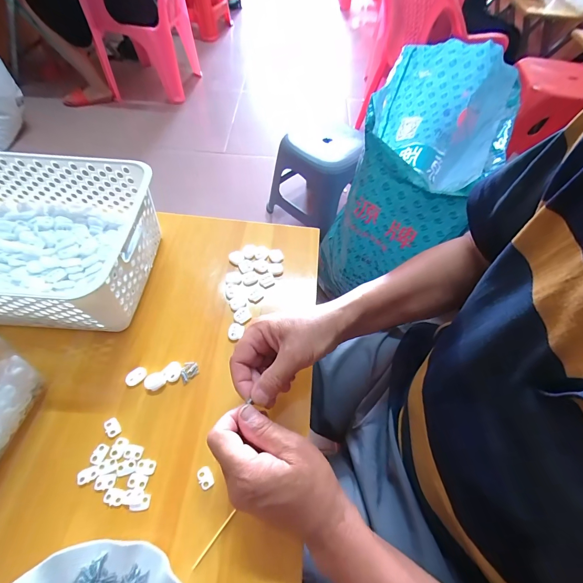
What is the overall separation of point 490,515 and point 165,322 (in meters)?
0.40

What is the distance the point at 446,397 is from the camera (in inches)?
12.18

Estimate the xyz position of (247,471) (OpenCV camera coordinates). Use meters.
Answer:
(-0.035, 0.142, 0.241)

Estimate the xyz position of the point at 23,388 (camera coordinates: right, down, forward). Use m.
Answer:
(-0.273, 0.099, 0.312)

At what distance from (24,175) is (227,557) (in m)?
0.52

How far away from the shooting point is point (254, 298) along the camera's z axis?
1.392 feet

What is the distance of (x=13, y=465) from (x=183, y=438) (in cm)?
17.1

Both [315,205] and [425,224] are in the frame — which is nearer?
[425,224]

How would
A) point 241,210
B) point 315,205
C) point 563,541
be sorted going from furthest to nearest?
point 241,210, point 315,205, point 563,541

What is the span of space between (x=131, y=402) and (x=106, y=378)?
0.04 m

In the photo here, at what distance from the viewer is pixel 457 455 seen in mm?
290

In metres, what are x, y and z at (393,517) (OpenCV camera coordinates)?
(0.118, 0.263, 0.357)

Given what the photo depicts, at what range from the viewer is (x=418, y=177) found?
1.444 feet

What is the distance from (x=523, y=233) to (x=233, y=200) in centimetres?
148.3

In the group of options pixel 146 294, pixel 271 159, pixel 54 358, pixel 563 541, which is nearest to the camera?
pixel 563 541

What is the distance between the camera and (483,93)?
59.9 cm

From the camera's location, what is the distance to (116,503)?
0.30m

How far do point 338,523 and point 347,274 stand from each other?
52.3cm

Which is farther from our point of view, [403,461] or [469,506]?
[403,461]

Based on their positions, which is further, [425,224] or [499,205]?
[425,224]

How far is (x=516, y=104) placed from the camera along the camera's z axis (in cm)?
49.7

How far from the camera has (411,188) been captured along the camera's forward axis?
0.45 metres

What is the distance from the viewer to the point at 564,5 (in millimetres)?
1309
